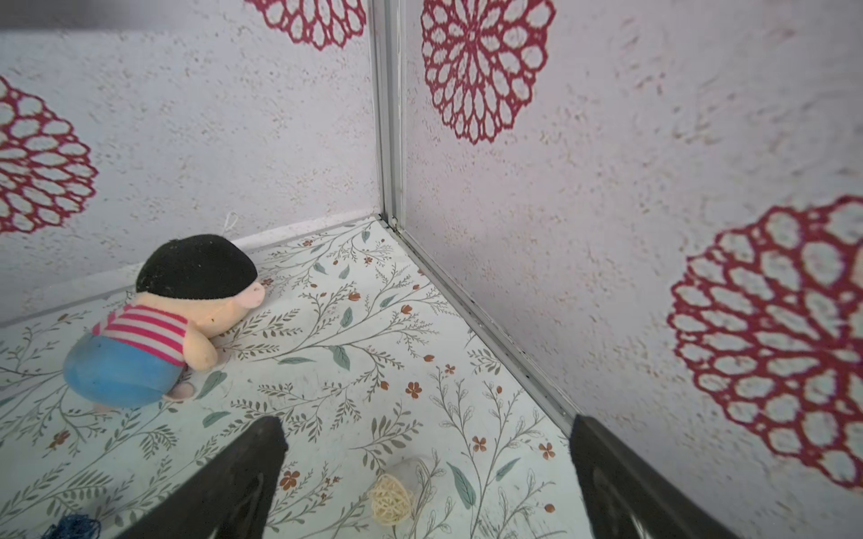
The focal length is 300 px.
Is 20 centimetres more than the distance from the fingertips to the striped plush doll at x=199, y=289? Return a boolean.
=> False
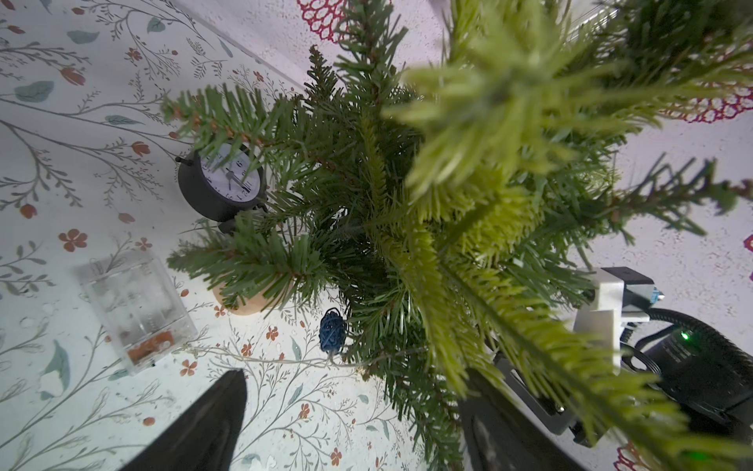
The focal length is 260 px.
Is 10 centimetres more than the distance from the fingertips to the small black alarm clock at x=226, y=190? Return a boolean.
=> False
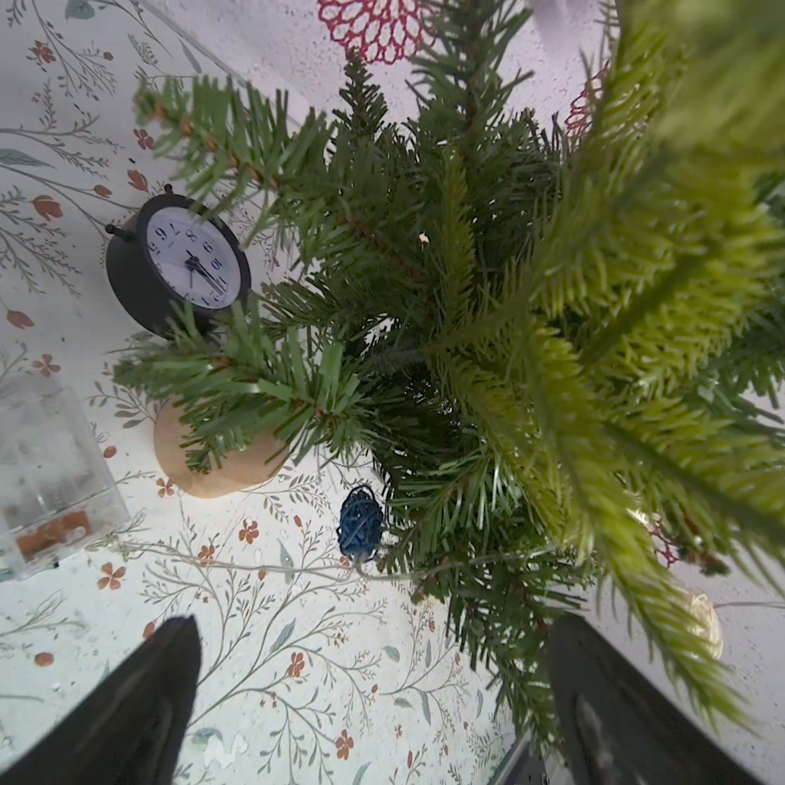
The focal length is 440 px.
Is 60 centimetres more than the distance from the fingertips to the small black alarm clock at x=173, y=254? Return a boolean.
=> True
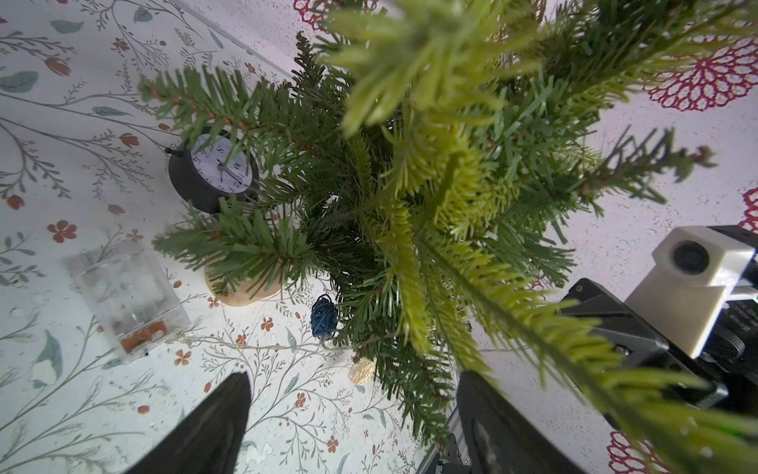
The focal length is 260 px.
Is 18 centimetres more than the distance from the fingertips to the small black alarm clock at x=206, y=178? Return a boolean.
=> False
